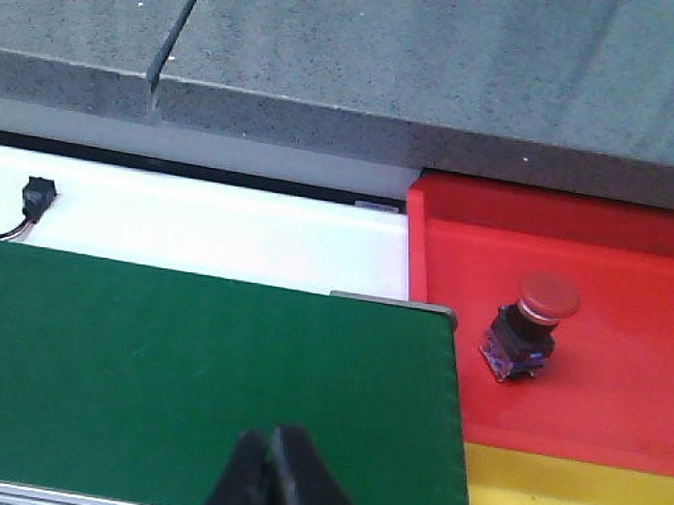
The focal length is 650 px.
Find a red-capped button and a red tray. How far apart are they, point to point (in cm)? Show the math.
Red-capped button: pixel (550, 296), depth ~ 39.1 cm
Red tray: pixel (608, 402), depth ~ 43.4 cm
Difference in the image plane ~ 9.0 cm
Depth difference = 43.4 - 39.1 = 4.3 cm
Distance = sqrt(difference in the image plane**2 + depth difference**2) = sqrt(9.0**2 + 4.3**2) = 10.0 cm
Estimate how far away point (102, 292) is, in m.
0.37
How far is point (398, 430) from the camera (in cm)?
32.9
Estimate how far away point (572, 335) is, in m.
0.47
